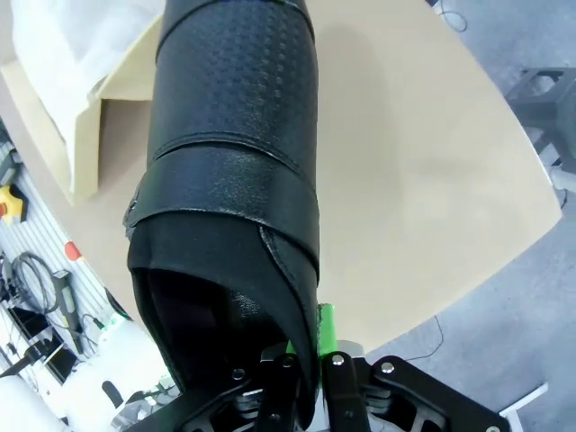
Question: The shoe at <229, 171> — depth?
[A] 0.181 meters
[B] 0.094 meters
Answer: B

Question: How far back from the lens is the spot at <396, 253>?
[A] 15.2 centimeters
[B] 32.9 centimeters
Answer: B

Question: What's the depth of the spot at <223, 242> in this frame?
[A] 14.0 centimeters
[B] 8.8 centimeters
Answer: B

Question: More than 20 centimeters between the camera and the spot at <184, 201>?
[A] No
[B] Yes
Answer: A

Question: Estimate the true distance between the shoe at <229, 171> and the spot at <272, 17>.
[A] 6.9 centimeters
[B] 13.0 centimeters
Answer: A

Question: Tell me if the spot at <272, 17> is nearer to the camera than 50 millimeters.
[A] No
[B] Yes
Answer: A

